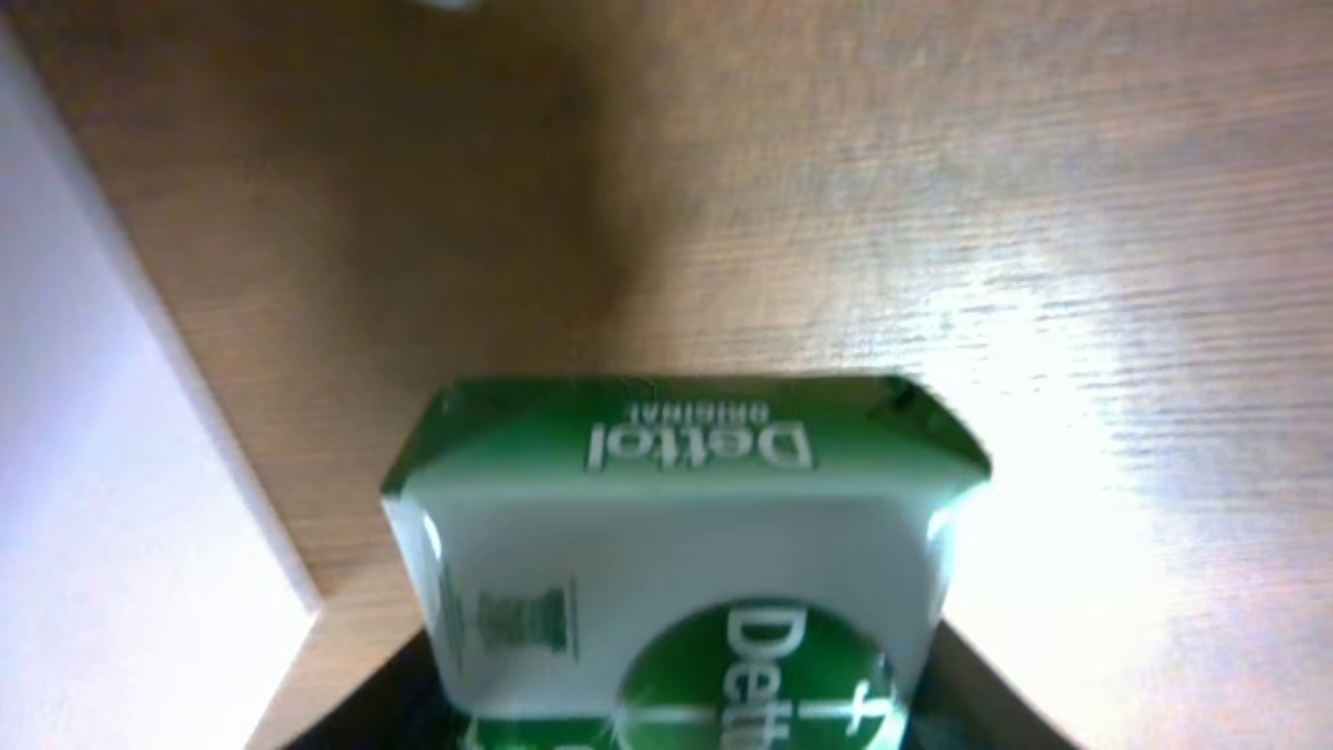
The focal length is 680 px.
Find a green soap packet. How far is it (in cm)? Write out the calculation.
Pixel: (673, 534)
Edge pixels: (407, 563), (948, 563)
Size in the image = 948 - 407 = 541 px
Actual size ≈ 5.0 cm
Distance from the camera = focal length * actual size / size in the image = 680 * 5.0 / 541 = 6.3 cm
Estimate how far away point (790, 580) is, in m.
0.062
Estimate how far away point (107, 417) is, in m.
0.119
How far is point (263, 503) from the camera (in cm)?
15.1
